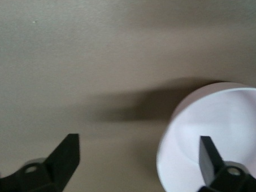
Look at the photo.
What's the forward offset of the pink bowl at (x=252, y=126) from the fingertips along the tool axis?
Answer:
Still 0.034 metres.
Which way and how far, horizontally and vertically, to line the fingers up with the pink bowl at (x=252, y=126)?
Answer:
Move 0.101 metres to the right and 0.005 metres up.
